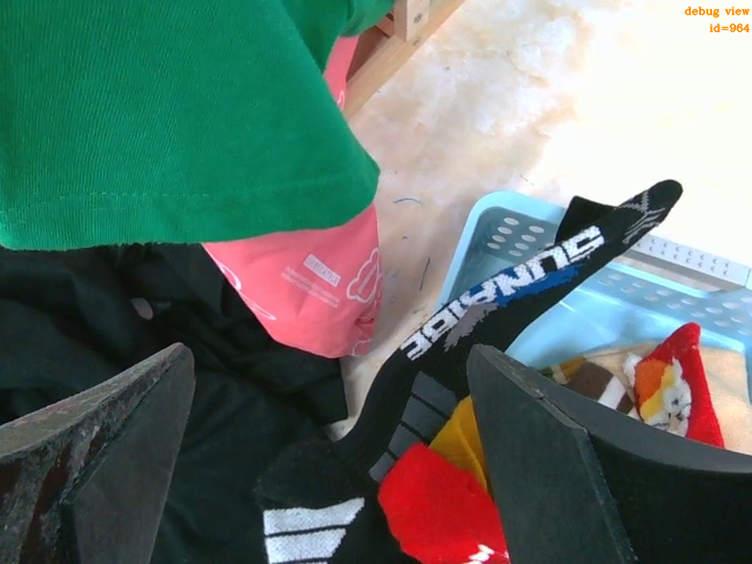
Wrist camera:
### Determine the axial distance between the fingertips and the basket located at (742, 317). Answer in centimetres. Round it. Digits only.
9

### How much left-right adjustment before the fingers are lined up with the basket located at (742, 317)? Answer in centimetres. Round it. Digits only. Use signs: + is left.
-23

